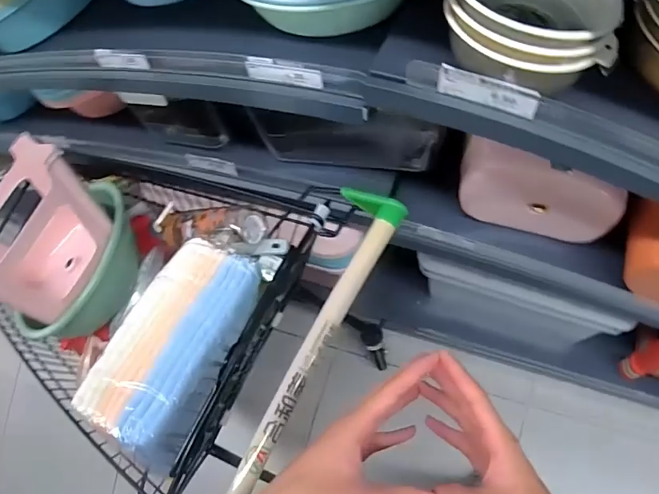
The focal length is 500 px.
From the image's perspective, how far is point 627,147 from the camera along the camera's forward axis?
1.516ft

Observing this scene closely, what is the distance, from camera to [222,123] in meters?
0.918

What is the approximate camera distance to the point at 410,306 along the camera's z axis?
1.340 metres

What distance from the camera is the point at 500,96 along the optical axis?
0.476 meters

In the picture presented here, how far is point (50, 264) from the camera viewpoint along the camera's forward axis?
2.943 ft

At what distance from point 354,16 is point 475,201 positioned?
1.230 ft

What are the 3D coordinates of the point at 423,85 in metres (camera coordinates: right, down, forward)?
(0.093, -0.177, 0.512)

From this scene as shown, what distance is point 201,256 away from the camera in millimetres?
755

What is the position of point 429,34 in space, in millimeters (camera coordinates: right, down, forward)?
(106, -262, 555)

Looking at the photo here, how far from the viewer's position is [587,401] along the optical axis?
126.3 cm

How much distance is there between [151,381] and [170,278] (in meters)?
0.163

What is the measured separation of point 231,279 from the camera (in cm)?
73.6

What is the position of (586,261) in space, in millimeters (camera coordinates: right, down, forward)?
(453, 14, 798)

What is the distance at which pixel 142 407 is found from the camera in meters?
0.590
